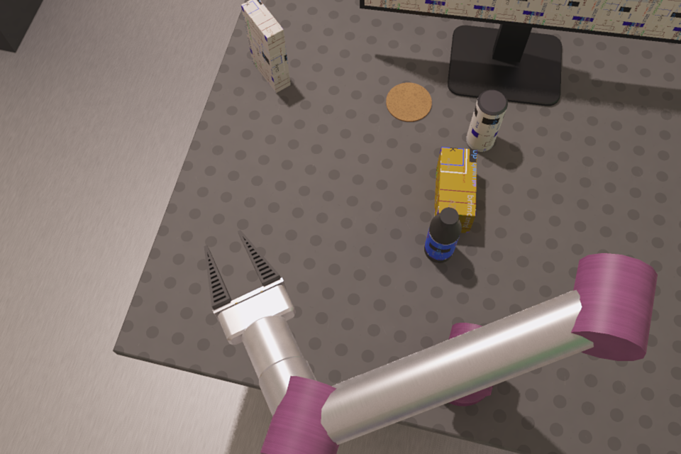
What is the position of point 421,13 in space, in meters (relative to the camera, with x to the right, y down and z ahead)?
(0.150, -0.395, 1.303)

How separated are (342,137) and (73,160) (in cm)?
125.3

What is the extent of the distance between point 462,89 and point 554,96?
17.7 centimetres

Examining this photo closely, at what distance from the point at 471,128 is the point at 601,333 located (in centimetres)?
66.6

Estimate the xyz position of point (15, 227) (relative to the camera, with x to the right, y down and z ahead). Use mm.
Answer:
(-999, 1, 2165)

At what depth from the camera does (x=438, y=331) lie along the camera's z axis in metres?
1.192

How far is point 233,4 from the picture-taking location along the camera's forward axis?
8.224 feet

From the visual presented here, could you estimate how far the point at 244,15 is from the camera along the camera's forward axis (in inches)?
50.53

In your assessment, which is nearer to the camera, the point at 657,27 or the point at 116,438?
the point at 657,27

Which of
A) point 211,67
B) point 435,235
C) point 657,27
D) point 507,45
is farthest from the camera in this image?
point 211,67

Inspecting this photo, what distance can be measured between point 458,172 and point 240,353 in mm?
486

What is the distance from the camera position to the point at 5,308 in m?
2.060

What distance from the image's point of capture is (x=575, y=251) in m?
1.248

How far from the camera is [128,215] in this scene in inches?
85.72

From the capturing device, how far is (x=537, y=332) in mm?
714

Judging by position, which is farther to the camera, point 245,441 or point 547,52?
point 245,441

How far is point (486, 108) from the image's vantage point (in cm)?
121.3
